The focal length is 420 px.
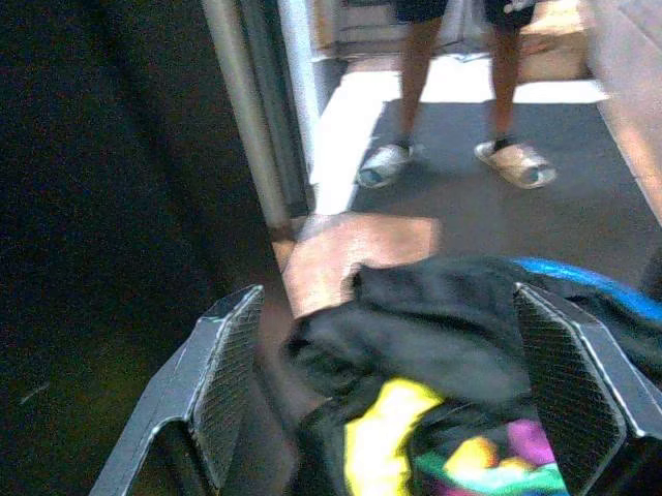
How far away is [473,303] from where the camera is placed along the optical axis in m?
0.31

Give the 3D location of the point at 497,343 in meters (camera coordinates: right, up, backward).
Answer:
(0.109, -0.061, -0.286)

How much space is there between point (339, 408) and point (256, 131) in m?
0.82

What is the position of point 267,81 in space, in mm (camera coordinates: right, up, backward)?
(-157, 402, -995)

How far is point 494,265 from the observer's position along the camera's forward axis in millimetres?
370

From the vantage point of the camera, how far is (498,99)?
1.25 metres

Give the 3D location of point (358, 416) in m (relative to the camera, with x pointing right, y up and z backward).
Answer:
(0.016, -0.111, -0.286)

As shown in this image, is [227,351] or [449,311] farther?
[449,311]

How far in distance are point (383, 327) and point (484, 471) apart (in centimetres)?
10.5

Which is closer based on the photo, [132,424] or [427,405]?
[132,424]

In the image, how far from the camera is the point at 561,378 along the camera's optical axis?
8.7 centimetres

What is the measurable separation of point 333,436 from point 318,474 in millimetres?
32

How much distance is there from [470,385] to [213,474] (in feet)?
0.70

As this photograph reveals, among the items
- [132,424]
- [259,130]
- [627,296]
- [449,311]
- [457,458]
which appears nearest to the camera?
[132,424]

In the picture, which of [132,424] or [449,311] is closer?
[132,424]

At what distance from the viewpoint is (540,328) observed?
9.7cm

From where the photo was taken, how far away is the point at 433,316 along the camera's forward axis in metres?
0.30

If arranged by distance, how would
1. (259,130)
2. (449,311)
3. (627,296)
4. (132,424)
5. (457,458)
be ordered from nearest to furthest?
(132,424) < (457,458) < (449,311) < (627,296) < (259,130)

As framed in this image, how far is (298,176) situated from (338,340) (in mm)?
945

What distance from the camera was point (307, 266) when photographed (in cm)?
113.7

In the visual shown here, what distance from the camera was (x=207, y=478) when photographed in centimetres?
7.7

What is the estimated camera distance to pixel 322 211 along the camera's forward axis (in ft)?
4.25

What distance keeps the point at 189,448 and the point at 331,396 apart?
0.24 meters
